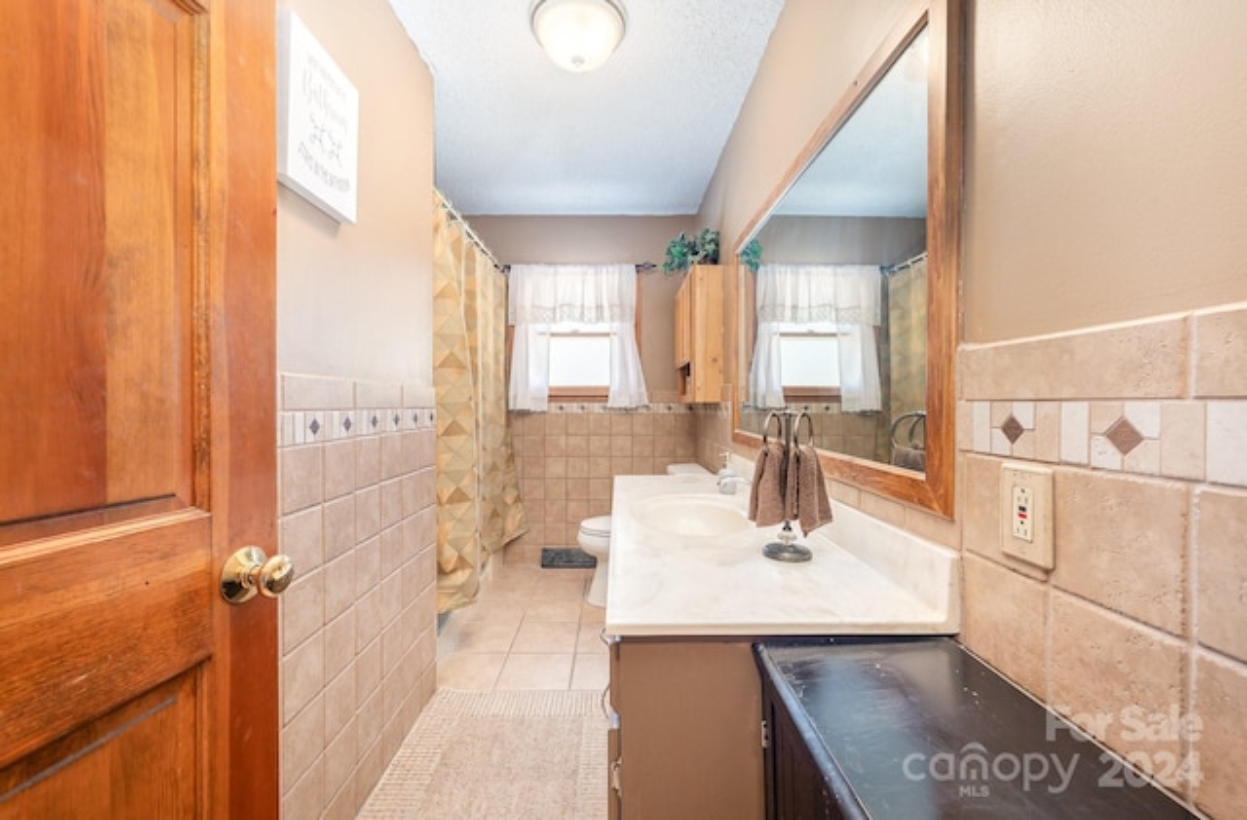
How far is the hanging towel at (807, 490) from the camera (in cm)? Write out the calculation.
Edges: (796, 446), (814, 531)
Actual span ~ 19.2 cm
Span in pixels = sqrt((814 - 796)**2 + (531 - 446)**2) = 87 px
Focal length ~ 490 px
Depth = focal length * actual span / span in pixels = 490 * 19.2 / 87 = 108.1 cm
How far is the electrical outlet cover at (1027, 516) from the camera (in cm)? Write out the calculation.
Edges: (1029, 464), (1028, 565)
Actual span ~ 13.2 cm
Span in pixels = sqrt((1029 - 1028)**2 + (565 - 464)**2) = 101 px
Depth = focal length * actual span / span in pixels = 490 * 13.2 / 101 = 64.0 cm
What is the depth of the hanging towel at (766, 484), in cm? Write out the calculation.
Edges: (766, 442), (766, 526)
Actual span ~ 19.3 cm
Span in pixels = 526 - 442 = 84 px
Depth = focal length * actual span / span in pixels = 490 * 19.3 / 84 = 112.6 cm
